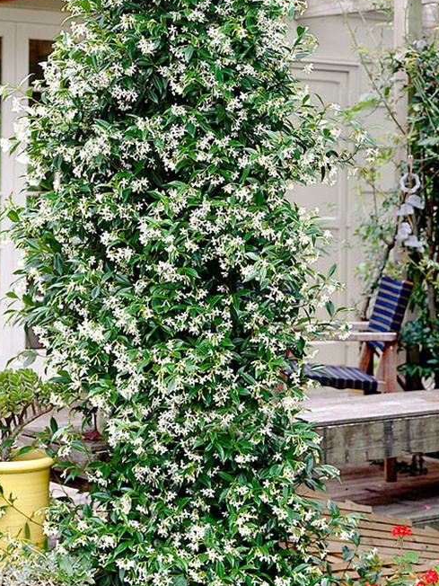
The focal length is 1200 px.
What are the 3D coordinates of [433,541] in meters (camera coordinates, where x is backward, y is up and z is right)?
(-4.27, -0.87, 0.75)

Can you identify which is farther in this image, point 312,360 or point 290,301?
point 312,360

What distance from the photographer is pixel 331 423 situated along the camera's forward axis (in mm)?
4616

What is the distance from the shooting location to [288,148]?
138 inches

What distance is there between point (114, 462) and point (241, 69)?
120cm

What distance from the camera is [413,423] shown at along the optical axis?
193 inches

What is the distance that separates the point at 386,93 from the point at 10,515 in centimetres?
332

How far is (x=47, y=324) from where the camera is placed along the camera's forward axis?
3621 millimetres

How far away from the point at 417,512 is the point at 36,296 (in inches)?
88.7

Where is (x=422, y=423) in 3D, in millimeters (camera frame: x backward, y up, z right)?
(-4936, -533, 829)

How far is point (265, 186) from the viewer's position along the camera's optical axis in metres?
3.51

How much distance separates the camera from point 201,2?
3.47 meters

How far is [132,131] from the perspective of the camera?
344cm

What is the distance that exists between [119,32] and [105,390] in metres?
1.04

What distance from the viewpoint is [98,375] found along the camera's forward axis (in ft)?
11.5

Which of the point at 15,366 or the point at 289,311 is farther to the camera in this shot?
the point at 15,366

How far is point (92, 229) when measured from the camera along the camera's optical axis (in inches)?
139

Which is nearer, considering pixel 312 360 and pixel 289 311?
pixel 289 311

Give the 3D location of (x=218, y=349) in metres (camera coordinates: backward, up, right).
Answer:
(-3.41, -0.16, 0.00)

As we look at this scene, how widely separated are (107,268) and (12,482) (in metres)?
0.70

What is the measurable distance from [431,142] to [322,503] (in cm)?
264
